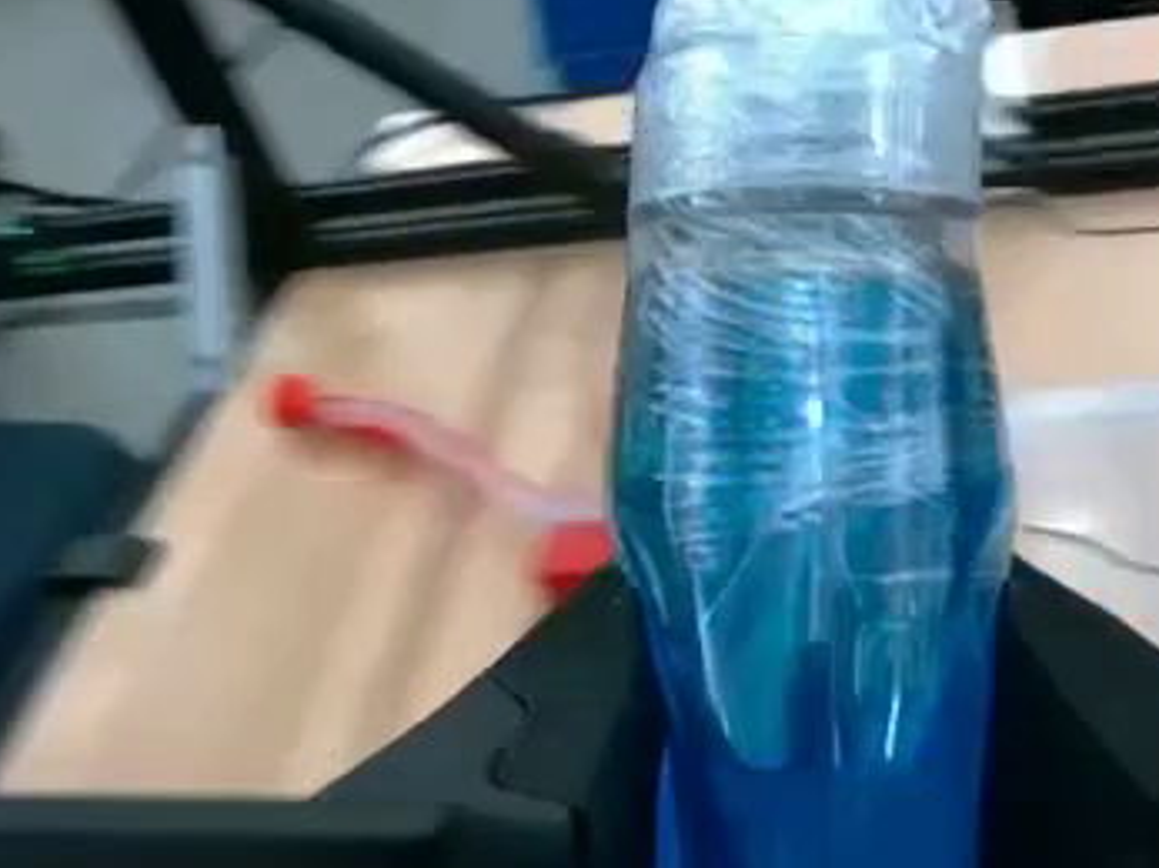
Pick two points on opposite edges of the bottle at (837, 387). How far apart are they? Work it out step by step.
Real size ≈ 2.9 cm
Endpoints: (619, 387), (993, 387)
Size in the image = 993 − 619 = 374 px
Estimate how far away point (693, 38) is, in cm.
8.9
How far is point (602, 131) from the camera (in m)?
0.729
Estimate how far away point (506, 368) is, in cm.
57.5
